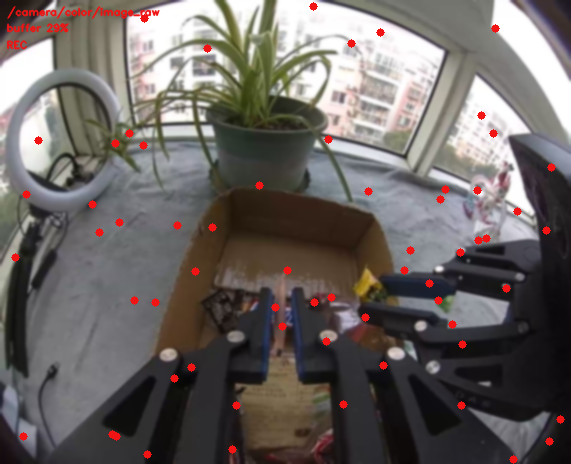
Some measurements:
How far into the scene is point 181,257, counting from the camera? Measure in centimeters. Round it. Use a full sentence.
From where the picture was taken, point 181,257 is about 23 centimeters away.
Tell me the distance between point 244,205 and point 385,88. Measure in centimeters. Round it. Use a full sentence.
Measured point to point, point 244,205 and point 385,88 are 36 centimeters apart.
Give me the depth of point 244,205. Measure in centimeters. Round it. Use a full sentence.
The range from the camera to point 244,205 is 23 centimeters.
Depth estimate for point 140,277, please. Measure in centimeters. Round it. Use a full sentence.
The distance between the camera and point 140,277 comes out to 20 centimeters.
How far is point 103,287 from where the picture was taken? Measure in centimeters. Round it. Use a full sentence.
Along the camera's viewing axis, point 103,287 is 19 centimeters out.
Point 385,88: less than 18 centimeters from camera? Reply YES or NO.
NO.
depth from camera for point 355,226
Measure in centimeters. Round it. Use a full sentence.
Seen from the camera, point 355,226 lies at a depth of 23 centimeters.
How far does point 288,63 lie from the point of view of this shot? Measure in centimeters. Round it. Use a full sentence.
From where the picture was taken, point 288,63 is about 18 centimeters away.
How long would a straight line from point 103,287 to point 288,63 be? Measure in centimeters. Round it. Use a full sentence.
A straight line from point 103,287 to point 288,63 would be 32 centimeters long.
